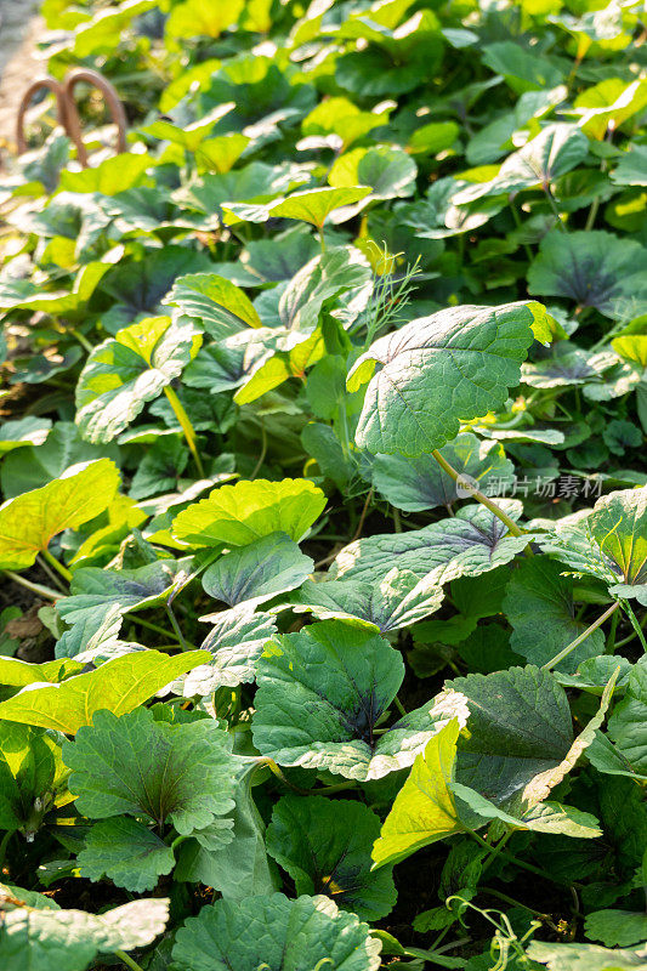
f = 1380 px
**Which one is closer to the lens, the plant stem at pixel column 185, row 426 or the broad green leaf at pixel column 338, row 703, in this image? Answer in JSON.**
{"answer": "broad green leaf"}

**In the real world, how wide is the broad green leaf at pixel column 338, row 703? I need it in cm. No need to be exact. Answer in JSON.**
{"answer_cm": 8}

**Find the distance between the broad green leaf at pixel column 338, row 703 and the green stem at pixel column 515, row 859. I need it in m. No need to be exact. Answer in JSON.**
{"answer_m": 0.13}

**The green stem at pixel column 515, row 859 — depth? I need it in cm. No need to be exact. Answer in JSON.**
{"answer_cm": 76}

